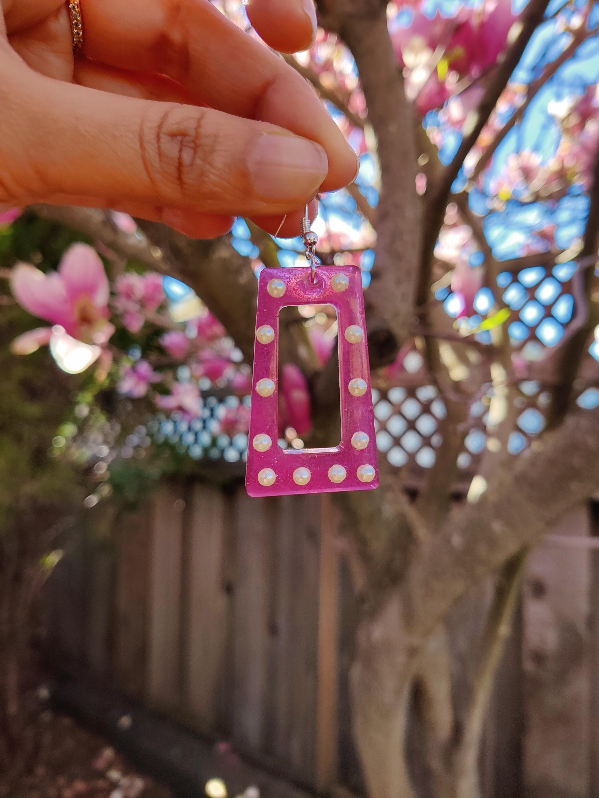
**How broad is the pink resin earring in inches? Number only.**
1.0

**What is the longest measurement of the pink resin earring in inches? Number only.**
2.4

